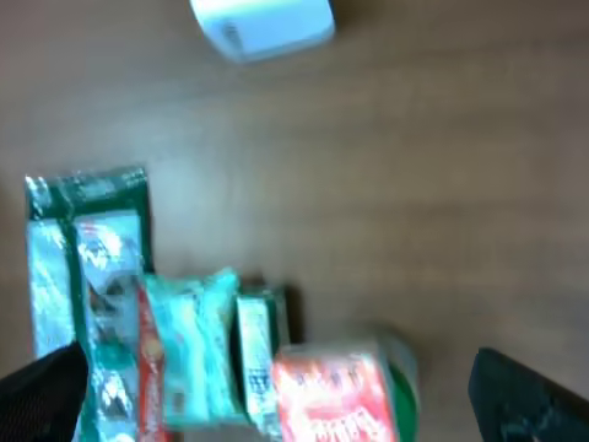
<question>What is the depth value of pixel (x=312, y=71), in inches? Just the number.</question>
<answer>11.9</answer>
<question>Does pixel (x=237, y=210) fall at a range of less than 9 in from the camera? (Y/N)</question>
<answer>N</answer>
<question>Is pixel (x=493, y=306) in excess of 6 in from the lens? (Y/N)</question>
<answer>Y</answer>
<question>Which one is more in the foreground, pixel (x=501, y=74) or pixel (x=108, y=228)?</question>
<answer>pixel (x=501, y=74)</answer>
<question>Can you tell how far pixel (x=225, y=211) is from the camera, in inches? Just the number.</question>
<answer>12.8</answer>
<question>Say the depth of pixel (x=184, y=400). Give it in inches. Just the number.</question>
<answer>11.8</answer>
